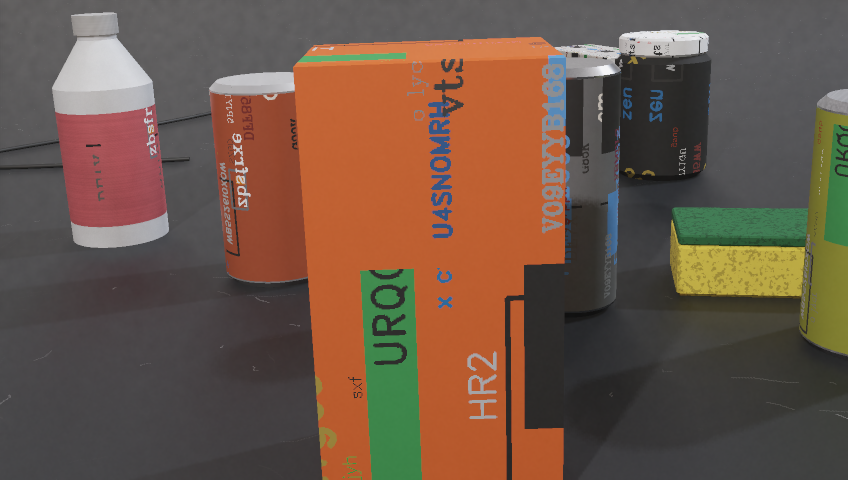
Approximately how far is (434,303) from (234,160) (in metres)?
0.273

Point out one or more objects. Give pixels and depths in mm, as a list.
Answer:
- jar (663, 104): 802 mm
- sponge (738, 251): 552 mm

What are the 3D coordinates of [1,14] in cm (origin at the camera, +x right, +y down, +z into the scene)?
(-143.4, -76.6, 338.7)

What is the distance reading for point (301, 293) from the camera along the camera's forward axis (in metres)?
0.592

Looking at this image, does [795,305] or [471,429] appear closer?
[471,429]

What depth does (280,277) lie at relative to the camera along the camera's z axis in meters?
0.598

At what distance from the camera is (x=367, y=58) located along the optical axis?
32.9cm

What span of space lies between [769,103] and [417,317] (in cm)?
93.9

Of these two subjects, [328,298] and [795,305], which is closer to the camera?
[328,298]

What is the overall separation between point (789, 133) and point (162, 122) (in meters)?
0.694

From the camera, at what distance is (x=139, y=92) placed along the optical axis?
0.682m

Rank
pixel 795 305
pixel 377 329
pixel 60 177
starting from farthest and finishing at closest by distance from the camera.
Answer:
1. pixel 60 177
2. pixel 795 305
3. pixel 377 329

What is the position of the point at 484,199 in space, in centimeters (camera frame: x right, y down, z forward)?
(2.0, -1.3, 33.2)

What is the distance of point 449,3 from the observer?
313.6 centimetres

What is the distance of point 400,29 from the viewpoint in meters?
2.295

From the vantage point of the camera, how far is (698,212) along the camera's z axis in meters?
0.598

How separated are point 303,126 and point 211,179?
1.914 ft

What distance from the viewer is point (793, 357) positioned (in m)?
0.480
